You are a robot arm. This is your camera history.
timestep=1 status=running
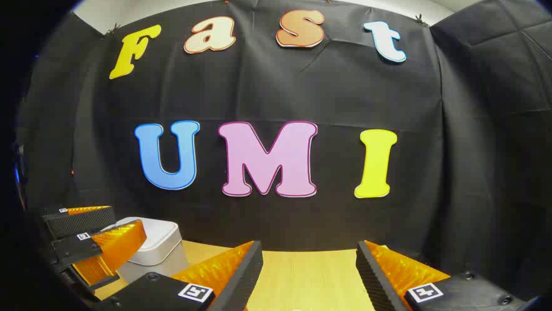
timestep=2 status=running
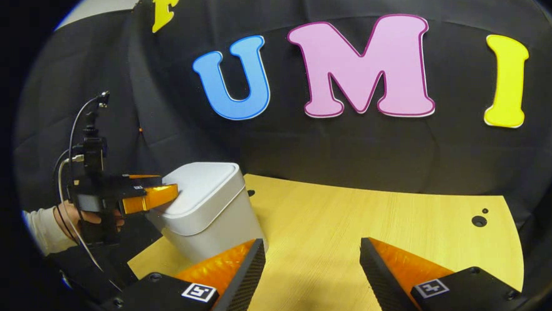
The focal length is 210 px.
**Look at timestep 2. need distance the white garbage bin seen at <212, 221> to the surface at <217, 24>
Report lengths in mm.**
Approx. 695 millimeters.

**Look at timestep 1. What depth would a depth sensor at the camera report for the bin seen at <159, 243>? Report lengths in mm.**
Approx. 377 millimeters.

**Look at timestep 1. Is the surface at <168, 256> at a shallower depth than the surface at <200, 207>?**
Yes.

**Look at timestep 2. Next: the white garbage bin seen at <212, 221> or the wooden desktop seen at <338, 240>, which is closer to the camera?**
The white garbage bin.

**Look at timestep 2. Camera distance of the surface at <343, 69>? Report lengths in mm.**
Approx. 460 millimeters.

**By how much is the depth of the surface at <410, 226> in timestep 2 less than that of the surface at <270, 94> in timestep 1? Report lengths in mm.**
309 millimeters.

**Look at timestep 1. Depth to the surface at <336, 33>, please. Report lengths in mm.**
Approx. 737 millimeters.

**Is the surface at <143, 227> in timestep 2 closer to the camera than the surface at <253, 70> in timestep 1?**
No.

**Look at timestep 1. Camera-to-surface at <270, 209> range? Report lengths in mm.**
Approx. 813 millimeters.

